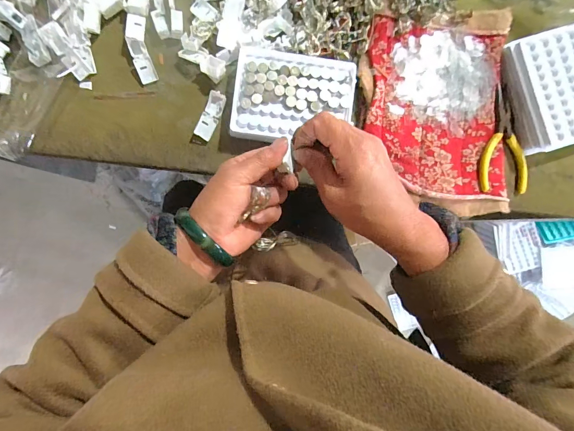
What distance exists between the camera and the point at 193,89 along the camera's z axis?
0.374m

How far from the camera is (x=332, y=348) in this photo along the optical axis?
205mm

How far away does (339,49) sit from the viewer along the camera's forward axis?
0.384 m

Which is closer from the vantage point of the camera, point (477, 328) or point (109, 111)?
point (477, 328)

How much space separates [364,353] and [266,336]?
0.067 meters

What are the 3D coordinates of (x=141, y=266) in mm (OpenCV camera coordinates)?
(-118, 42, 253)

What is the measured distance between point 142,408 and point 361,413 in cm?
12.3

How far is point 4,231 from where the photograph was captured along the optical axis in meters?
0.966

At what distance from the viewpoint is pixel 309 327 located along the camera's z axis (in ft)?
0.713

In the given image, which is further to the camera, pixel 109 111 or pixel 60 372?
pixel 109 111

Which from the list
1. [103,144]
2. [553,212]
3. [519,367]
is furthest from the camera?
[553,212]

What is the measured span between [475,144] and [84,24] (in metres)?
0.460

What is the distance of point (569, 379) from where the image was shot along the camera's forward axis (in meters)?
0.254

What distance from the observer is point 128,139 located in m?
0.362

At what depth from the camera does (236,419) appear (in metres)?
0.168

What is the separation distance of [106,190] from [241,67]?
2.888 ft

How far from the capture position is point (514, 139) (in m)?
0.401

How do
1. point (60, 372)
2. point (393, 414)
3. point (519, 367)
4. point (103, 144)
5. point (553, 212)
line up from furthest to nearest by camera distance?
point (553, 212), point (103, 144), point (519, 367), point (60, 372), point (393, 414)

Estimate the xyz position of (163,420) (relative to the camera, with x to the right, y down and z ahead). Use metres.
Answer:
(-0.068, 0.112, 0.169)

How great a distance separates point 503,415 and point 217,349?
0.173 meters

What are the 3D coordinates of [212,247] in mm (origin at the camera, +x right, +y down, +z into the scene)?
(-65, 28, 275)

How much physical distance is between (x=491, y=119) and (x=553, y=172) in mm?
107

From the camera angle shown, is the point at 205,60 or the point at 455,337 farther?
the point at 205,60
